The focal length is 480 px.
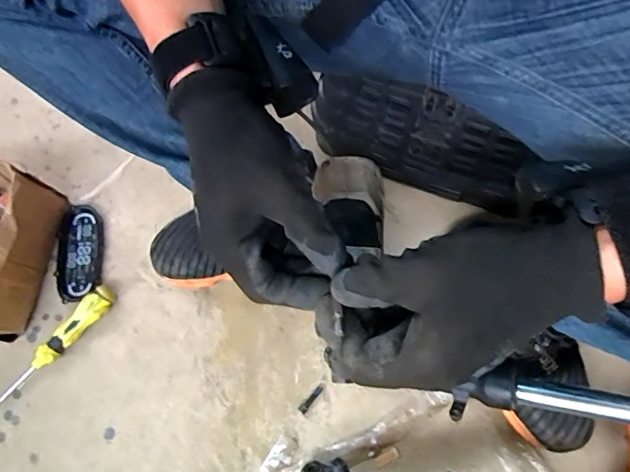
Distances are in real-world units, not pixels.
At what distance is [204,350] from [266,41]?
40.6 centimetres

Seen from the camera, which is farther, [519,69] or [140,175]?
[140,175]

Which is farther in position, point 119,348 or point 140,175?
point 140,175

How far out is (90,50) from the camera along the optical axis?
37.5cm

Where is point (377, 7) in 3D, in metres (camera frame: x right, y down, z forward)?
(0.047, -0.169, 0.349)

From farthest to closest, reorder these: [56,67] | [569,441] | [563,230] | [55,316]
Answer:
[55,316] > [569,441] > [56,67] > [563,230]

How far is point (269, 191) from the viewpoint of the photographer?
26.7cm

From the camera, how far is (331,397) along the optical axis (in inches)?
22.42

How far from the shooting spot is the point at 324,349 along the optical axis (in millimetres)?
576

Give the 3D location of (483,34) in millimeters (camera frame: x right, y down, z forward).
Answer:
(119, -142, 330)

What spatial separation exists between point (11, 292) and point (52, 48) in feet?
1.118

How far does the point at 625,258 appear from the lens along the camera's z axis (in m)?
0.198

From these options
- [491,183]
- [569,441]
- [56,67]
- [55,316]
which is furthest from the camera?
[55,316]

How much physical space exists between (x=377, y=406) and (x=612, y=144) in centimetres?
38.6

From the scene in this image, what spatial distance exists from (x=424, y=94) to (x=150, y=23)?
305mm

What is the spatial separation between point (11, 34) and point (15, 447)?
47.6 cm

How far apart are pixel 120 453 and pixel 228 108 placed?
479mm

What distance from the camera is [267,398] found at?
57.6 centimetres

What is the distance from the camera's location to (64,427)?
57.8cm

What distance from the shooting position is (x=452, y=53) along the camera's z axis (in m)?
0.348

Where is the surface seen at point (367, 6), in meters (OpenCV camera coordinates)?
(0.039, -0.170, 0.351)

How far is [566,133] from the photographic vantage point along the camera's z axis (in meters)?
0.327

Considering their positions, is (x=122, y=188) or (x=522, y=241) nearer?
(x=522, y=241)
